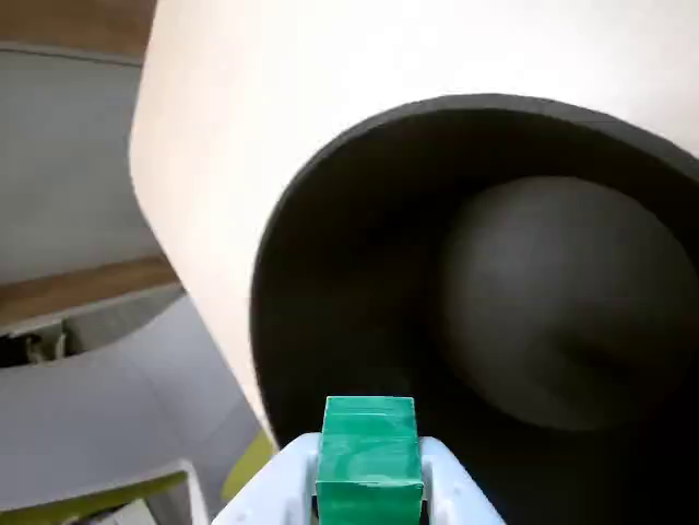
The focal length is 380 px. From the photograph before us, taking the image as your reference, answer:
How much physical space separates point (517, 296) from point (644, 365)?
0.148 ft

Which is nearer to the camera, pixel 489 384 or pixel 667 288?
pixel 667 288

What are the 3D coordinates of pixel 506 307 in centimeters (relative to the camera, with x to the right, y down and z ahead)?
(7.5, 0.8, 15.2)

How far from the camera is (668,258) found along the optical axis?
116 mm

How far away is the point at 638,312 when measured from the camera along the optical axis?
4.93 inches

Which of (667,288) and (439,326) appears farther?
(439,326)

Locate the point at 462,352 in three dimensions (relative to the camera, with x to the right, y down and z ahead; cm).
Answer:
(6.4, 2.9, 16.9)

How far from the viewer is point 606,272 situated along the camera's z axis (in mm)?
128

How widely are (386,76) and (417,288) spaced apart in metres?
0.09

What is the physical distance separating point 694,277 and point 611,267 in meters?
0.02

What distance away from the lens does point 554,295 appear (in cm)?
14.0

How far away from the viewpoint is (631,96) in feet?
0.38

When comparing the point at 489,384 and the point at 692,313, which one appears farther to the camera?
the point at 489,384

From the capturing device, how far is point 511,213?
14.1 centimetres

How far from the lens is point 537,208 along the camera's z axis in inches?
5.34

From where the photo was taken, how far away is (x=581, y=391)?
0.14m

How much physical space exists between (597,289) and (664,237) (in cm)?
2.4
